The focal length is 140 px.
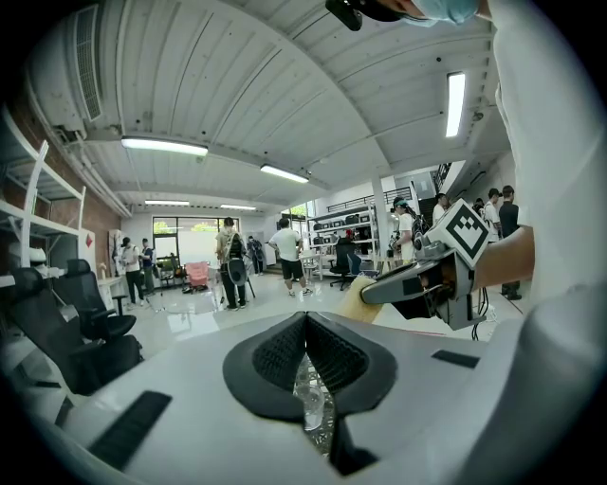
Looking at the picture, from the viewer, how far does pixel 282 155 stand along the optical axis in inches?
101.78

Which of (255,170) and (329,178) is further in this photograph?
(329,178)

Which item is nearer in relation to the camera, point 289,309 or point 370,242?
point 289,309

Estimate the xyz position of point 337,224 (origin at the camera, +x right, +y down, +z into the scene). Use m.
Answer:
(0.903, -0.456, 3.818)

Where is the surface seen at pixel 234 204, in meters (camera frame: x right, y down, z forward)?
(-2.380, -1.296, 4.557)

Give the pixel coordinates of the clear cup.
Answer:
(310, 403)

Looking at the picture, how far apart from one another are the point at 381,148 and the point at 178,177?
176.53 inches

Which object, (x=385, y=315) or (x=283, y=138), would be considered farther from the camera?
(x=283, y=138)

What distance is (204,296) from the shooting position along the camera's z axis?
2.978 m

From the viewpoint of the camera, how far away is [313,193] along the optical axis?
15.121 feet

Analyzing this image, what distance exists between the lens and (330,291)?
2971 mm

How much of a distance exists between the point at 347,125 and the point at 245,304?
362.7cm

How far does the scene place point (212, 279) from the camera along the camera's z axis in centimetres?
243.0

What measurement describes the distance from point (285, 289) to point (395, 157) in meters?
4.203

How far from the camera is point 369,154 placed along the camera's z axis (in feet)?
8.723

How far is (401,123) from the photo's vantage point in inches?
66.71

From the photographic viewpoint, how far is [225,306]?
2388 millimetres

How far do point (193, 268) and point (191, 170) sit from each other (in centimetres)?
268.6
